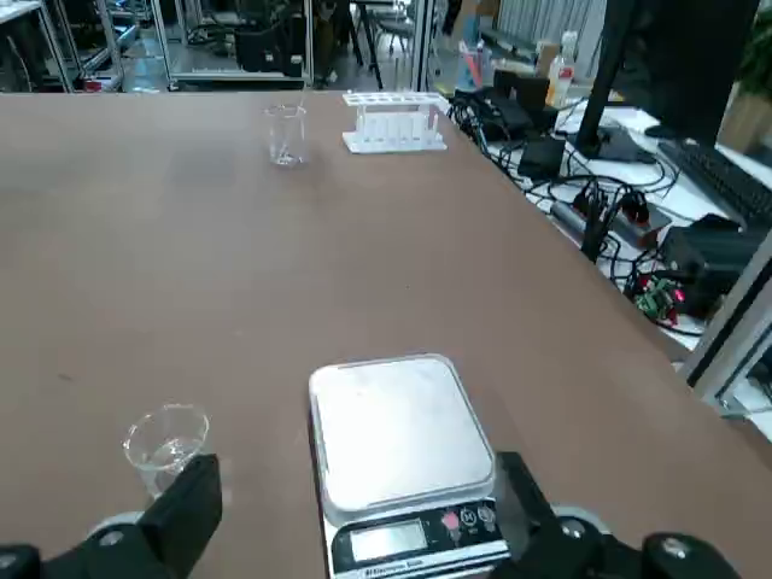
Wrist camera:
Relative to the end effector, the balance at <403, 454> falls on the right.
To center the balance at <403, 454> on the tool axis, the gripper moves 21 millimetres right and 105 millimetres down.
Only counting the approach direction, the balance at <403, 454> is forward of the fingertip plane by 216 millimetres.
